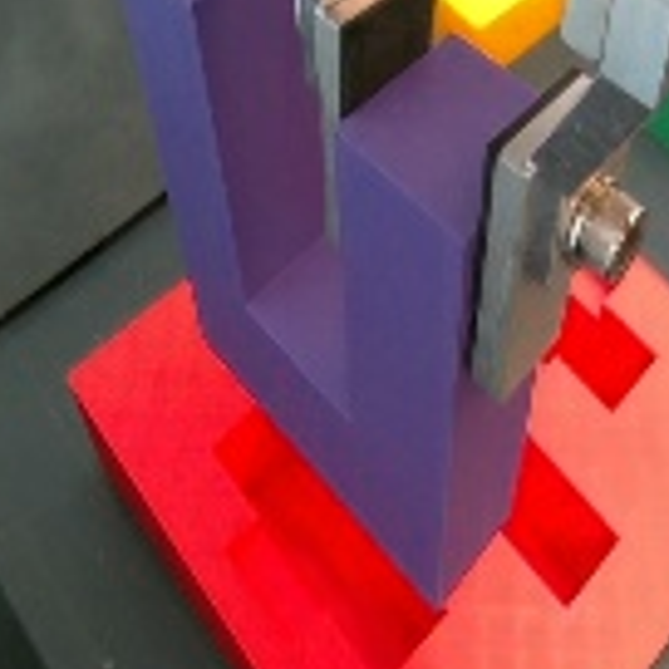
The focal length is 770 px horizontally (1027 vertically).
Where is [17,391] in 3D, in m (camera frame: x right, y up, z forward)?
(-0.160, -0.022, 0.401)

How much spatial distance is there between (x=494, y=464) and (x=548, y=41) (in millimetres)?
408

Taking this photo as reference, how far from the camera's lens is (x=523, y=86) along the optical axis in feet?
0.456

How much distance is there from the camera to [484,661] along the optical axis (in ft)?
0.894

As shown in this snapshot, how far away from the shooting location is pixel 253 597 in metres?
0.288

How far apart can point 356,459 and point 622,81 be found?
0.104m

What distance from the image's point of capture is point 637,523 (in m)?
0.297

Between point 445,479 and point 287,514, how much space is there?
207mm

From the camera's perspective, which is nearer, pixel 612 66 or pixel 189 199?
pixel 612 66

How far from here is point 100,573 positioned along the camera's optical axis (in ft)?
1.151

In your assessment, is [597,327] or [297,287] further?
[597,327]

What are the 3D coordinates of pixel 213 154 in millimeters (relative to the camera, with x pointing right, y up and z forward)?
(-27, 30, 180)

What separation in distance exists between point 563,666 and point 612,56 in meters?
0.208

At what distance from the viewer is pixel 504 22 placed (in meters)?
0.492

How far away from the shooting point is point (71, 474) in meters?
0.376

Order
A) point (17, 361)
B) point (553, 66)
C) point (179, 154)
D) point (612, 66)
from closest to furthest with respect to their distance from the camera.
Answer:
1. point (612, 66)
2. point (179, 154)
3. point (17, 361)
4. point (553, 66)

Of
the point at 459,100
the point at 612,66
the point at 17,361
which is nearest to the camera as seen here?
the point at 612,66

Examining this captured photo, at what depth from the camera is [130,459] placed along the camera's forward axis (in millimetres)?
317

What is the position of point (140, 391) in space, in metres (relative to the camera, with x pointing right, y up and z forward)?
(-0.082, -0.019, 0.333)

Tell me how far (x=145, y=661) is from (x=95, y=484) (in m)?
0.075

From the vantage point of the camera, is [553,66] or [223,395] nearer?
[223,395]

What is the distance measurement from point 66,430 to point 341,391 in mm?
240

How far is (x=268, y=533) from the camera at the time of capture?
1.131 feet
